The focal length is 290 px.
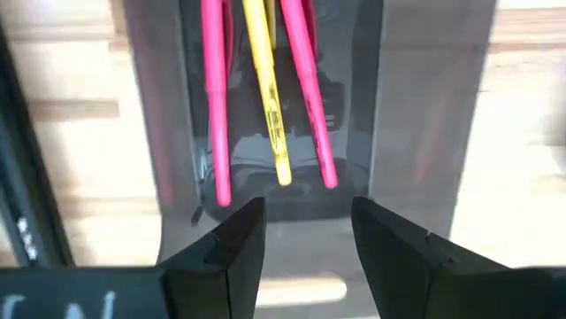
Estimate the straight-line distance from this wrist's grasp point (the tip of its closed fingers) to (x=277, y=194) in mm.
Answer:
98

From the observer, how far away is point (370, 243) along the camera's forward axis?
89 millimetres

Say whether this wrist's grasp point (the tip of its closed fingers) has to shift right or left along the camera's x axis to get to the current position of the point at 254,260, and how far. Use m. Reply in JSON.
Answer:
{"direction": "left", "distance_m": 0.019}

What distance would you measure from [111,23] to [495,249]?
1.071 ft

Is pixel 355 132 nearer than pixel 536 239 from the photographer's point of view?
Yes

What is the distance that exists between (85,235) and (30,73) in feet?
0.360

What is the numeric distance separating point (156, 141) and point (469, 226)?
24.5cm

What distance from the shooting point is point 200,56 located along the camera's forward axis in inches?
6.79

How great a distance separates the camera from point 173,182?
19.7cm

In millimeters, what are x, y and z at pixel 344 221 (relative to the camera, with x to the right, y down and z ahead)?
(45, 44, 217)

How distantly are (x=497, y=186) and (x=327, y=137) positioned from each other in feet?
0.482

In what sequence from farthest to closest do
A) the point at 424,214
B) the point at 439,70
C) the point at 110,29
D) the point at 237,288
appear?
the point at 424,214, the point at 439,70, the point at 110,29, the point at 237,288

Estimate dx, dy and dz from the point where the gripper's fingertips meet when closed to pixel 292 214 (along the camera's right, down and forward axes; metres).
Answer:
(-0.005, 0.020, 0.102)

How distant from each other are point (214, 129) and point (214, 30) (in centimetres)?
5.6

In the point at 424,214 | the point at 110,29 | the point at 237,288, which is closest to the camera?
the point at 237,288

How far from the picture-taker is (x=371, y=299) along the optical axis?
0.244 m

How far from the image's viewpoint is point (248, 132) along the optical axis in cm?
19.0

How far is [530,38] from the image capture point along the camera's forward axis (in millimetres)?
189

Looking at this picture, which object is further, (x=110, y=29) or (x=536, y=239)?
(x=536, y=239)

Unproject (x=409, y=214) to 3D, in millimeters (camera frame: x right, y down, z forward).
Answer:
(96, 41, 221)

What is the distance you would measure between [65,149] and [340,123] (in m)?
0.180

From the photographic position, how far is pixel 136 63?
0.171m

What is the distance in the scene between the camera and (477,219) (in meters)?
0.228

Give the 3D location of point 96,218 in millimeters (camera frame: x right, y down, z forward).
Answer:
(-132, 39, 198)

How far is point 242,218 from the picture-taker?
8.5 centimetres

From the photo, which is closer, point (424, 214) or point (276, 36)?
point (276, 36)

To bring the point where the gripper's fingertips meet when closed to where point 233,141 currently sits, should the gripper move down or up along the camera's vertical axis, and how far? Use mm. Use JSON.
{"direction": "up", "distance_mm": 33}
